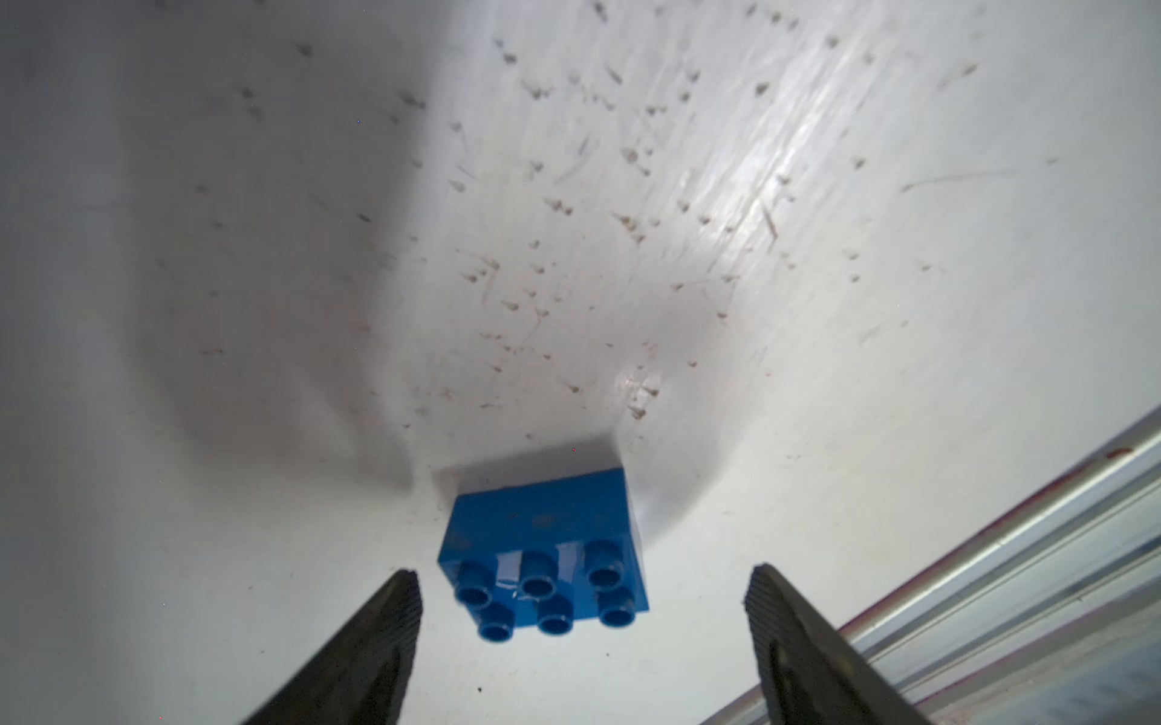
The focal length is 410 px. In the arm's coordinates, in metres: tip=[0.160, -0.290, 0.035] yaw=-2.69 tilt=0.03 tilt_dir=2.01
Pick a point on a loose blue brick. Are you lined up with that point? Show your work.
Loose blue brick: at (544, 534)
Where the gripper would land: (578, 575)
Offset right in the image ≈ -0.008 m
Offset up in the image ≈ 0.007 m
Image right, in the arm's axes = (cos(yaw), sin(yaw)) = (cos(-2.69), sin(-2.69)) = (-0.900, -0.436)
Image up, in the arm's axes = (-sin(yaw), cos(yaw)) = (0.436, -0.900)
Move = offset right × image right + offset up × image up = -0.008 × (-0.900, -0.436) + 0.007 × (0.436, -0.900) = (0.010, -0.003) m
Target = tip + move = (0.160, -0.290) + (0.010, -0.003) = (0.170, -0.293) m
Distance to move = √(0.010² + (-0.003)²) = 0.010 m
Lined up (within 0.02 m)? 0.010 < 0.02, so yes
